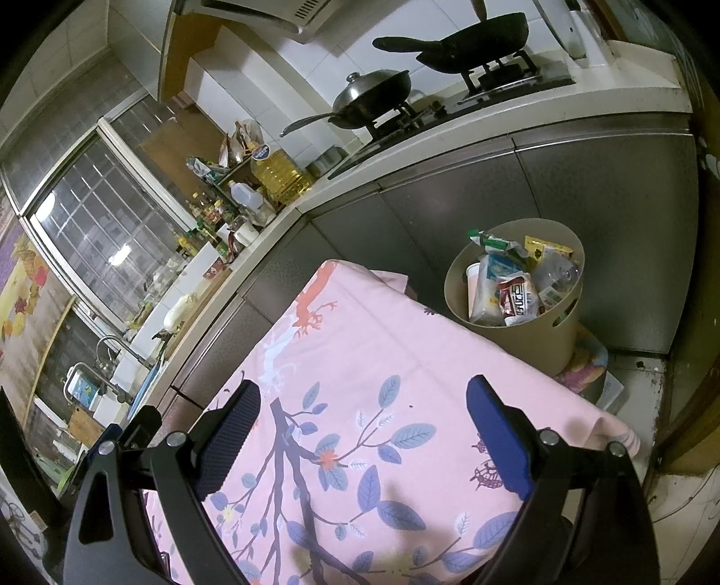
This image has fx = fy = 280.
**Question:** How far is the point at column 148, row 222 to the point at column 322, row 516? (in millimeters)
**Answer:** 1572 mm

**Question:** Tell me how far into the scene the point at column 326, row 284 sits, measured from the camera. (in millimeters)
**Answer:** 571 mm

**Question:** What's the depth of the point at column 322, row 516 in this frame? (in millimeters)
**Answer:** 239 mm

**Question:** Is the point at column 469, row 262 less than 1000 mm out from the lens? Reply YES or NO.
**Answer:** YES

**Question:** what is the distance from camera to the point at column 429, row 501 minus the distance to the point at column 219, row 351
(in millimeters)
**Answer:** -600 mm

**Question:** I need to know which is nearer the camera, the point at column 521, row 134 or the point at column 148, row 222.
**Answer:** the point at column 521, row 134

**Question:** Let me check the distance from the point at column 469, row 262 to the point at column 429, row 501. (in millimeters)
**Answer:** 354 mm

